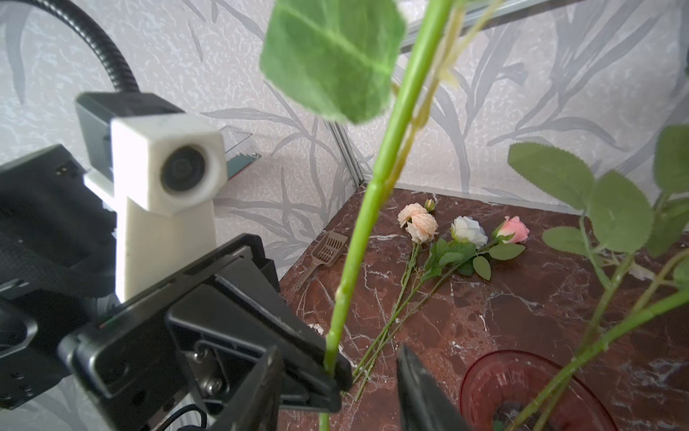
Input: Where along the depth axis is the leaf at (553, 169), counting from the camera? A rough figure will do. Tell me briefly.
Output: Somewhere near 0.19m.
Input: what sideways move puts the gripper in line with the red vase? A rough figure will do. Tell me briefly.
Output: From here, 0.16m right.
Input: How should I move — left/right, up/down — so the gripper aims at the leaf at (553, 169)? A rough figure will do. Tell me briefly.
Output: 0.17m right and 0.03m up to line up with the leaf at (553, 169).
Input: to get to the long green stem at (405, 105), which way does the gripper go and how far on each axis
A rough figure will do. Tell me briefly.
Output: Travel 0.02m right, 0.08m up and 0.00m forward.
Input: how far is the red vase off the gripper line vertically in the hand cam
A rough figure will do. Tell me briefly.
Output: Move 0.13m down.
